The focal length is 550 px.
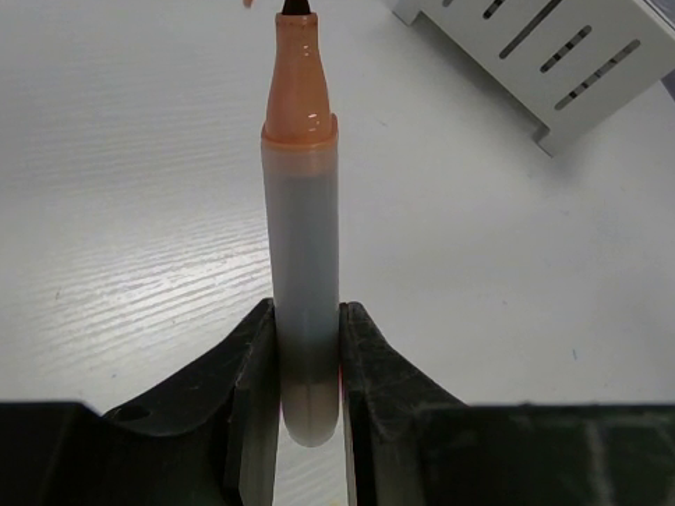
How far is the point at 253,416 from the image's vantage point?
0.073 metres

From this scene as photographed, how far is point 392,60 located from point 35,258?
0.301 metres

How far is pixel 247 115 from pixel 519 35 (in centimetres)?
22.8

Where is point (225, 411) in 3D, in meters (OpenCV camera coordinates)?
(-0.016, 0.022, 0.076)

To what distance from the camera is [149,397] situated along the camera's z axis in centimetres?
7.8

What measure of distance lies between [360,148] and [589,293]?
0.212m

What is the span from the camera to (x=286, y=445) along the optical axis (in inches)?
3.99

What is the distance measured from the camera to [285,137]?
10.0 cm

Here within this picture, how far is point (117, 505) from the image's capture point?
3.6 cm

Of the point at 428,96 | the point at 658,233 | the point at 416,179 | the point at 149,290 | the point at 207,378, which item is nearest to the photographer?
the point at 207,378

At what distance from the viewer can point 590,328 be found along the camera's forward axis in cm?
40.7

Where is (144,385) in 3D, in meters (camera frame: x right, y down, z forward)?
(-0.090, 0.062, 0.253)

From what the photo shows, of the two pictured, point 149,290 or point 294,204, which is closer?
point 294,204

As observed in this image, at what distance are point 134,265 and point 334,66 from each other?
8.47 inches

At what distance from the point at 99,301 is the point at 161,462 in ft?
0.782

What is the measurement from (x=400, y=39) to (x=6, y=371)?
0.370 meters

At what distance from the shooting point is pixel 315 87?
0.099 meters

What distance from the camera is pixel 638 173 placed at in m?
0.530

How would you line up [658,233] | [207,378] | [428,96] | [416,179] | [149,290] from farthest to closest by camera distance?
[658,233] > [428,96] > [416,179] > [149,290] > [207,378]

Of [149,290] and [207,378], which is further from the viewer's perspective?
[149,290]

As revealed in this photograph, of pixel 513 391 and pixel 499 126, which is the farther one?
pixel 499 126

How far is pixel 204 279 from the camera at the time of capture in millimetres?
288

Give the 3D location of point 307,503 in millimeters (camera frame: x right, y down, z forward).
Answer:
(-14, 120, 259)
